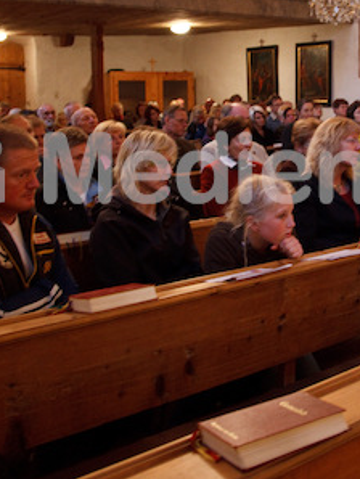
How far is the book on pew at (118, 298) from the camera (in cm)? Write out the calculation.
Endpoints: (68, 307), (156, 289)
Actual size ≈ 30.9 cm
Apparent size = √((156 − 68)² + (307 − 289)²) = 90 px
Focal length ≈ 700 px
Distance = focal length × actual size ÷ apparent size = 700 × 30.9 ÷ 90 = 240.3 cm
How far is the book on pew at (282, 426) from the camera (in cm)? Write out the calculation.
Endpoints: (211, 452), (342, 408)
Actual size ≈ 27.2 cm
Apparent size = √((342 − 211)² + (452 − 408)²) = 138 px
Distance = focal length × actual size ÷ apparent size = 700 × 27.2 ÷ 138 = 138.0 cm
